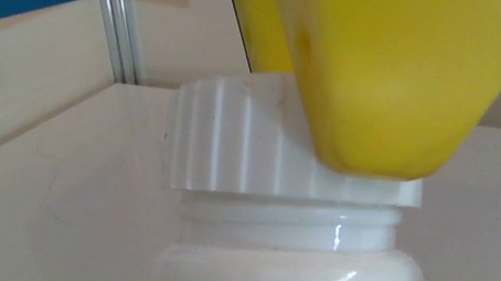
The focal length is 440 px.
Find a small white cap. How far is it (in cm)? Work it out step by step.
Location: (240, 139)
Edges: (291, 199), (300, 100)
Size in pixels = √((300 − 291)² + (199 − 100)²) = 99 px
Actual size ≈ 1.2 cm
Distance from the camera = focal length × actual size ÷ size in pixels = 440 × 1.2 ÷ 99 = 5.3 cm
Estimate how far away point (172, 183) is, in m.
0.06
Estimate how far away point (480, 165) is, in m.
0.47
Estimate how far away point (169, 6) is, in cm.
66.3
